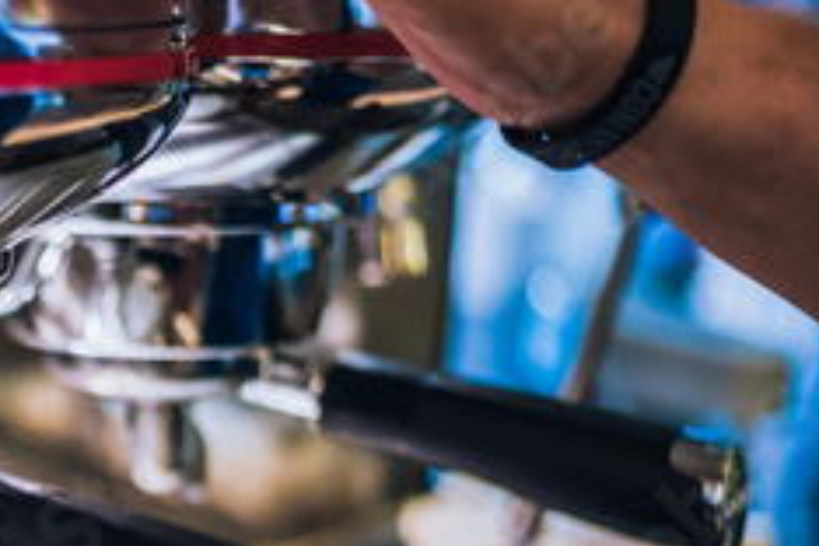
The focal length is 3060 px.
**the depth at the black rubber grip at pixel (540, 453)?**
about 0.719 meters

